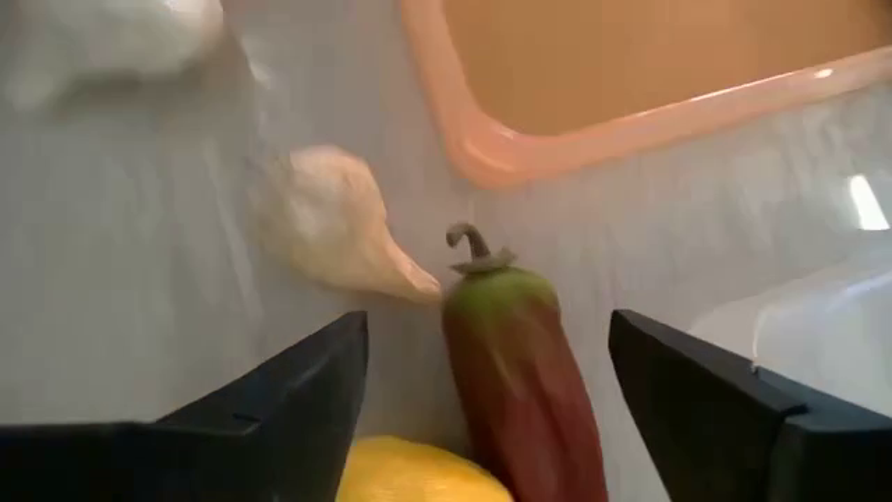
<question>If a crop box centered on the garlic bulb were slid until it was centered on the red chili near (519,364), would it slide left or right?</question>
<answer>Right.</answer>
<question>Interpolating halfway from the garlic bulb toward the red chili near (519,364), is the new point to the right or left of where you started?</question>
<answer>Right.</answer>
